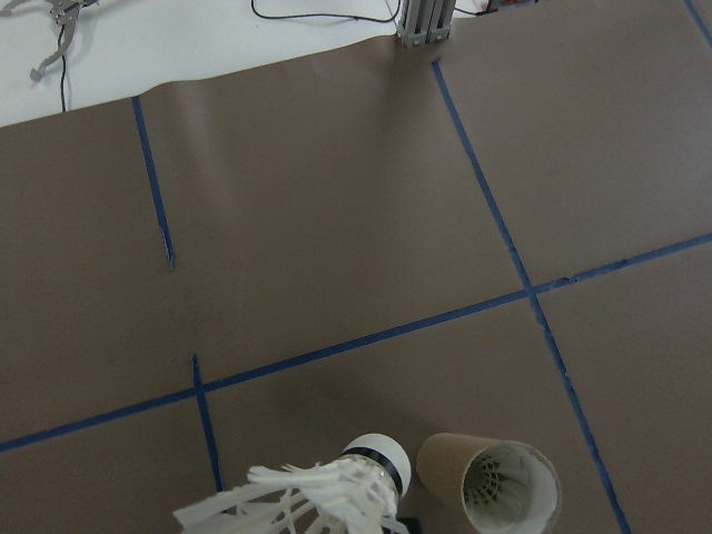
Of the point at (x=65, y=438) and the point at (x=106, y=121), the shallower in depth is the point at (x=65, y=438).
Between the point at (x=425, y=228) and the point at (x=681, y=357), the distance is 31.8 centimetres.
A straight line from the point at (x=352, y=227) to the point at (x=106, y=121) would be 34.2 centimetres long.
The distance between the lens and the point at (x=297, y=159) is 64.6 centimetres.
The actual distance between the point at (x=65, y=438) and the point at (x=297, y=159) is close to 41.1 centimetres.
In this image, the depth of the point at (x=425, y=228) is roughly 62.2 centimetres.
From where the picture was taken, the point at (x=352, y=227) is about 62.4 centimetres away.
